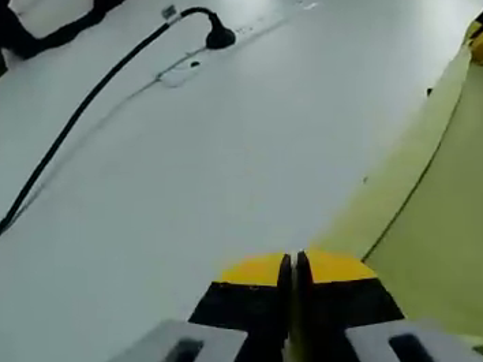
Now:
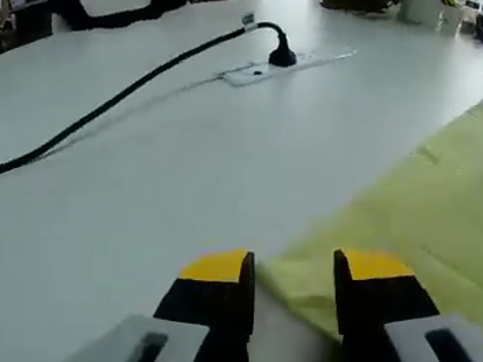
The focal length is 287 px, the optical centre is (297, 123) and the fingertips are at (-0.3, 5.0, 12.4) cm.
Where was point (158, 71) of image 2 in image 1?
[95, 93]
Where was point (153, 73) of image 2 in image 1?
[90, 96]
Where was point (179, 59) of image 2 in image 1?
[111, 74]
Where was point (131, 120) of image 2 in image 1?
[85, 150]
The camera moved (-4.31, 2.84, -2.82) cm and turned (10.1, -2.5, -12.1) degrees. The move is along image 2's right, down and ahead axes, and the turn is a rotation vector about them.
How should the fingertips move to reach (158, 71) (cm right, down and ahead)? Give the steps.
In image 1: (95, 93)
Lens distortion: too large to triangulate
Estimated depth ≈ 26.2 cm
Right of the camera ≈ -14.0 cm
Down from the camera ≈ -5.2 cm
Offset = (right, down, depth) - fingertips = (-14.0, -5.2, 26.2) - (-0.3, 5.0, 12.4) = (-13.7, -10.2, 13.8) cm
Would the fingertips close on that exact spot? no
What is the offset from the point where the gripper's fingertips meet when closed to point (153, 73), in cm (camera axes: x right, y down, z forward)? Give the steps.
In image 1: (90, 96)
Lens distortion: too large to triangulate
Estimated depth ≈ 25.8 cm
Right of the camera ≈ -14.4 cm
Down from the camera ≈ -5.0 cm
Offset = (right, down, depth) - fingertips = (-14.4, -5.0, 25.8) - (-0.3, 5.0, 12.4) = (-14.1, -10.0, 13.4) cm
Would the fingertips close on that exact spot? no
